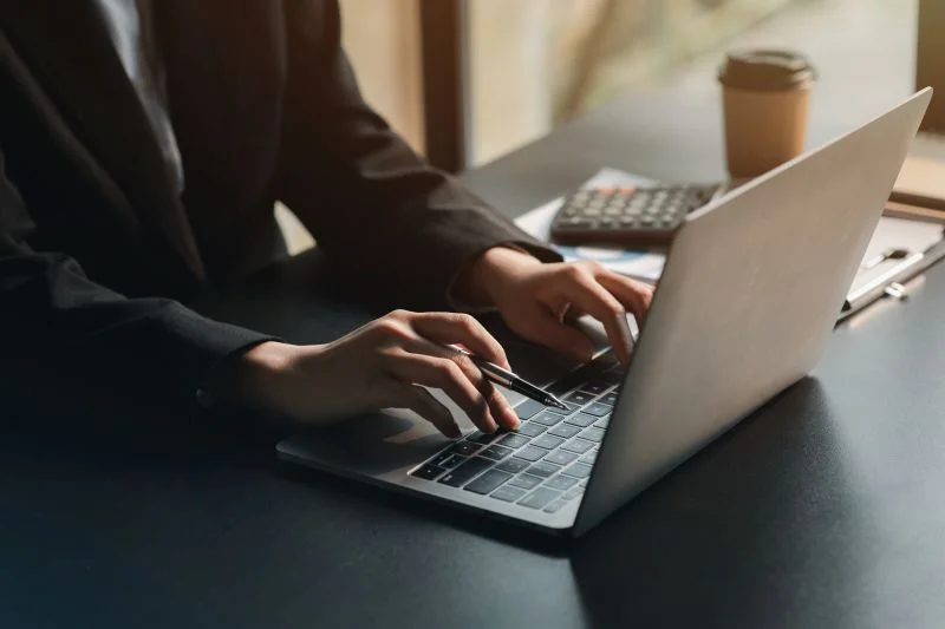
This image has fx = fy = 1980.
What's the camera's distance to the laptop keyboard? [m]

1.33

Is the laptop at (679, 358) farther from the camera than the calculator?

no

Find the depth of the paper coffee cup. [m]

1.80

how far is the laptop keyboard at (535, 445) from the pen at (515, 382) in real life
[m]

0.05

How far does the camera sit from the pen at (515, 382)? [m]

1.35

